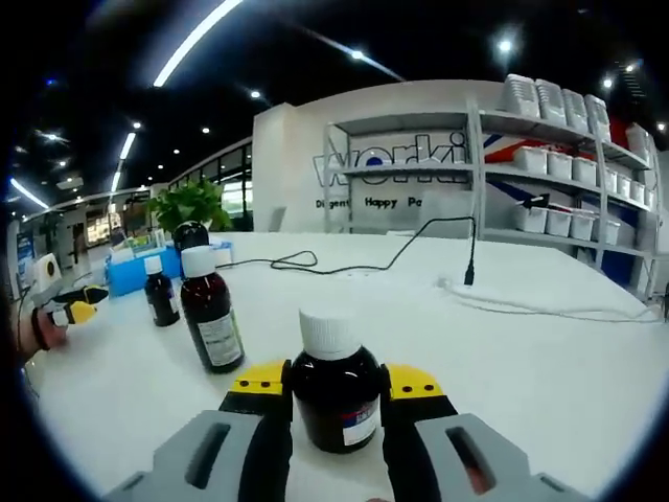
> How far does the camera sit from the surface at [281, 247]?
0.79 metres.
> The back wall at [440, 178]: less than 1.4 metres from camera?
No.
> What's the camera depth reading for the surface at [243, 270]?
0.53 metres.
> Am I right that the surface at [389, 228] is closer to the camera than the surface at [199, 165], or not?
Yes.
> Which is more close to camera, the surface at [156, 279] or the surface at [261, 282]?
The surface at [156, 279].
